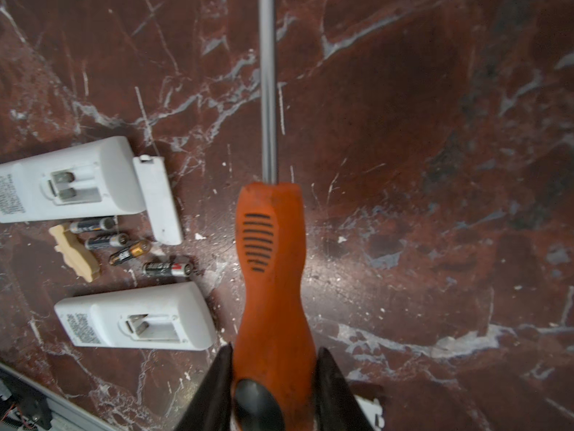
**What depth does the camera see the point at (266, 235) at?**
2.8 inches

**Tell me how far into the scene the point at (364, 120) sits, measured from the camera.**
4.8 inches

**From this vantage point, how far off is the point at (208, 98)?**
5.5 inches

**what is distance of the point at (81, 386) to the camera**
11.9 inches

